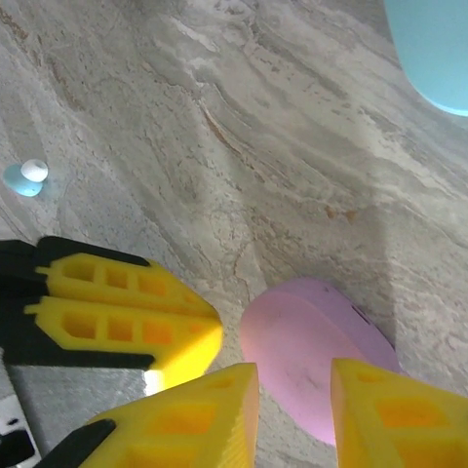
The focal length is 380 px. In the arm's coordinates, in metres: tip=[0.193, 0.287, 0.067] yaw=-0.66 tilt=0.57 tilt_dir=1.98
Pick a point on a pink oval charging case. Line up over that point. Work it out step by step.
Pink oval charging case: pixel (301, 324)
Spot straight below the gripper: (340, 332)
Gap right in the picture ≈ -0.012 m
Gap up in the picture ≈ 0.001 m
Picture right, in the arm's axes = (cos(yaw), sin(yaw)) = (cos(-0.66), sin(-0.66)) = (0.790, -0.613)
Picture up, in the arm's axes = (-sin(yaw), cos(yaw)) = (0.613, 0.790)
Move = gap right · picture right + gap up · picture up = -0.012 · (0.790, -0.613) + 0.001 · (0.613, 0.790) = (-0.009, 0.008) m
Target = tip + move = (0.193, 0.287) + (-0.009, 0.008) = (0.184, 0.295) m
Length of the move = √((-0.009)² + 0.008²) = 0.012 m
Already lined up (within 0.02 m)? 0.012 < 0.02, so yes
